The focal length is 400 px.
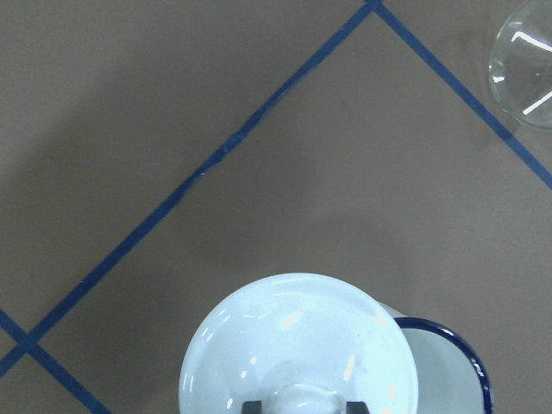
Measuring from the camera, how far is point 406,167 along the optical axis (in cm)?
34.1

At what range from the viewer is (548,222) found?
0.348 meters

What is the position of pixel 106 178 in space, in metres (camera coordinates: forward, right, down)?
(0.321, -0.136, -0.024)

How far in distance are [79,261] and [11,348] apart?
82 mm

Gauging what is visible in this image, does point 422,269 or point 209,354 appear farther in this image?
point 422,269

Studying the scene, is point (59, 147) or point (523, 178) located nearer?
point (59, 147)

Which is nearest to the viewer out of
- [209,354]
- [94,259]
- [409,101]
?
[209,354]

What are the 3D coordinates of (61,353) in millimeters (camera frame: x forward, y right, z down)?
(311, -167, 113)

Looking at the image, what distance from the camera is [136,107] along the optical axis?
32.5cm

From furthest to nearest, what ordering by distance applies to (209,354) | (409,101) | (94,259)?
(409,101), (94,259), (209,354)

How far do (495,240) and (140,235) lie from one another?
0.298m

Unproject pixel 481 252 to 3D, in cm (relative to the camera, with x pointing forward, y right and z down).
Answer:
(34.3, 17.6, 3.7)

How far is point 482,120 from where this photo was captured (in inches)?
13.69

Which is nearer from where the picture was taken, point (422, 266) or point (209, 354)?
point (209, 354)

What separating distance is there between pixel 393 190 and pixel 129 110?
0.228 meters

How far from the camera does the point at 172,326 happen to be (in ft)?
1.048

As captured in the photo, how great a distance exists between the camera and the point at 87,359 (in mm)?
313

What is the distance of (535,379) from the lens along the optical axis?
342 mm

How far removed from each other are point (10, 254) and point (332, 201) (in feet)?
0.852

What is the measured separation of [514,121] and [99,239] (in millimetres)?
365

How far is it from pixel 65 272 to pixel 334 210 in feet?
0.725

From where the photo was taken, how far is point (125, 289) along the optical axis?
0.318 meters

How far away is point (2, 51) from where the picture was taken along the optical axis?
1.049 ft
